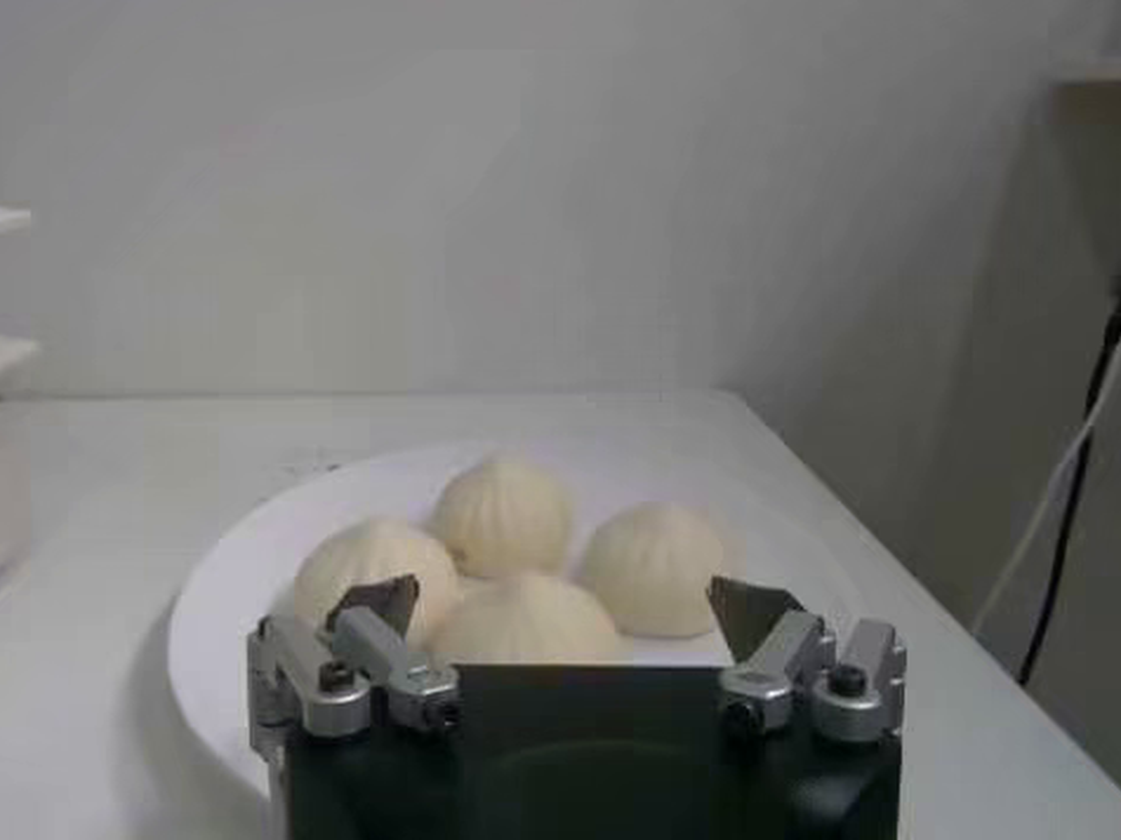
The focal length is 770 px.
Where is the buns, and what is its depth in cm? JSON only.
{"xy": [509, 516], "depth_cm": 40.4}
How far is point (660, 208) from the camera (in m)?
0.661
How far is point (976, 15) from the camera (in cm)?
63.0
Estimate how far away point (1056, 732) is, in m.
0.328
